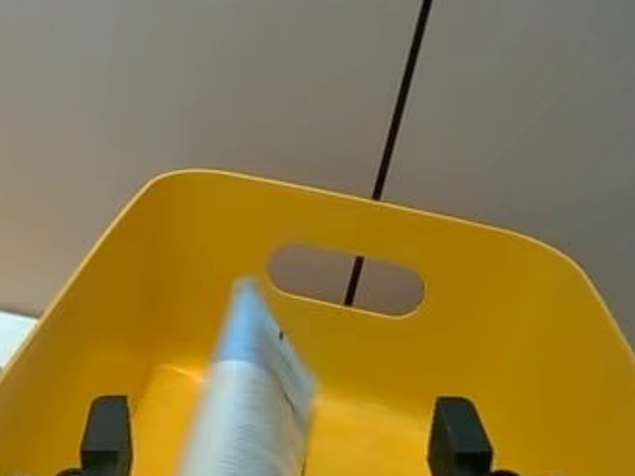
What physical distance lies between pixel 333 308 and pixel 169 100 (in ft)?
0.438

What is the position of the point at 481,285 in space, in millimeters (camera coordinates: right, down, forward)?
(79, 24, 379)

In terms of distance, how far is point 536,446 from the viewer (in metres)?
0.342

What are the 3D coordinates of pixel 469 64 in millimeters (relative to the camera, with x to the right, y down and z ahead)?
(68, -79, 354)

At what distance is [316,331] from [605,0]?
7.96 inches

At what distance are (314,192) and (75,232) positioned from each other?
137mm

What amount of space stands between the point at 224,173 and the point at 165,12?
79mm

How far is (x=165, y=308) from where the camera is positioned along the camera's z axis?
0.381 meters

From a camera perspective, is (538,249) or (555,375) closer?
(555,375)

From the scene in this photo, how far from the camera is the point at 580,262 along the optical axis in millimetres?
394

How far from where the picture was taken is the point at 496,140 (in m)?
0.369

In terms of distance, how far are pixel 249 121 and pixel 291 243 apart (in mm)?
64

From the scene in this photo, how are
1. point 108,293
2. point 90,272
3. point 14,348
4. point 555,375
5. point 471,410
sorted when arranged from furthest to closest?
1. point 14,348
2. point 555,375
3. point 108,293
4. point 90,272
5. point 471,410

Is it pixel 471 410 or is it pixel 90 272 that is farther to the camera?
pixel 90 272

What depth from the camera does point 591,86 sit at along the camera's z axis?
0.356 metres

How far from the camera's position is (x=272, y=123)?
371mm

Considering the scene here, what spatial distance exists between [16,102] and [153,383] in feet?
0.527

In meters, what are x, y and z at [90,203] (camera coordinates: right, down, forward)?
(-0.121, -0.019, 0.394)

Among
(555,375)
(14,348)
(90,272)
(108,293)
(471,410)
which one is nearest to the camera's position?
(471,410)

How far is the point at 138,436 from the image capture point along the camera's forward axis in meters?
0.354

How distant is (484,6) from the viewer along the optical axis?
34.3 cm

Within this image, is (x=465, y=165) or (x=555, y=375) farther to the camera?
(x=465, y=165)

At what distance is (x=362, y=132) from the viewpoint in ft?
1.219
